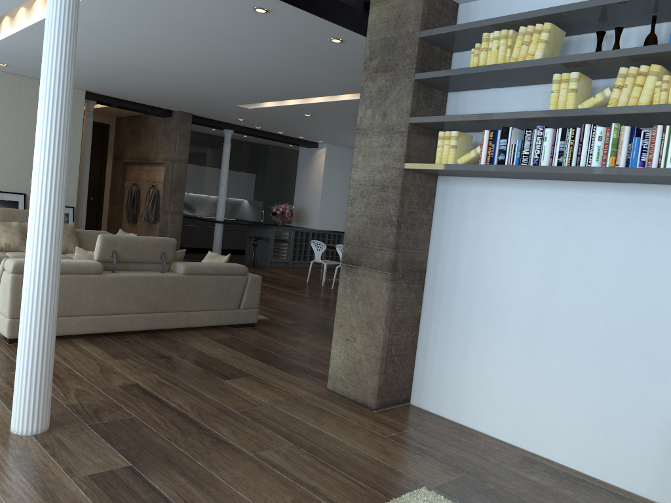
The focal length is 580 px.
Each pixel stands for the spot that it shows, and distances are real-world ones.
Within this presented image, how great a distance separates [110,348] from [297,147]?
36.4 feet

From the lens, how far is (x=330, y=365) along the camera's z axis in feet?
14.8

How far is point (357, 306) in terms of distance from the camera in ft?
14.2

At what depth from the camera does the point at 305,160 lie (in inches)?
567

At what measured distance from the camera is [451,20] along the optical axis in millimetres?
4205

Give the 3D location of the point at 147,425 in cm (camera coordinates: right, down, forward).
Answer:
(-112, 104, 347)

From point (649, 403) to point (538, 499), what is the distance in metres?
0.83

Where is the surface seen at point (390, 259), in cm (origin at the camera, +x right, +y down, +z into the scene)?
(39, 5, 410)

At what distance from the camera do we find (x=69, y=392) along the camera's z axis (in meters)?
3.87

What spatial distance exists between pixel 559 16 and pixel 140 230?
34.9 feet

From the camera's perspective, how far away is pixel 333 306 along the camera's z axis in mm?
8602

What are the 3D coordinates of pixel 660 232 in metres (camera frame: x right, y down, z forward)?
(1.80, -0.10, 3.23)

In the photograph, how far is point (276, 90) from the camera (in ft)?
26.8

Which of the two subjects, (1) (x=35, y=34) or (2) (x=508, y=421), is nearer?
(2) (x=508, y=421)

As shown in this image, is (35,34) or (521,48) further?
(35,34)

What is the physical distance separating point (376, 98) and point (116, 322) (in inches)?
125

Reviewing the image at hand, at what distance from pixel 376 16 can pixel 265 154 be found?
37.9 feet

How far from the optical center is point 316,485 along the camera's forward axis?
9.68 ft

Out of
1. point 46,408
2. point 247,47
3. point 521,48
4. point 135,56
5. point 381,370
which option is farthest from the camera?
point 135,56

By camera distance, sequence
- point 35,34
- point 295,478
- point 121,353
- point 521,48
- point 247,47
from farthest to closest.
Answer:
point 35,34, point 247,47, point 121,353, point 521,48, point 295,478

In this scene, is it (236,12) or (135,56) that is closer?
(236,12)

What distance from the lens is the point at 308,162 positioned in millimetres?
14310

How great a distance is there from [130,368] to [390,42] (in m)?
3.15
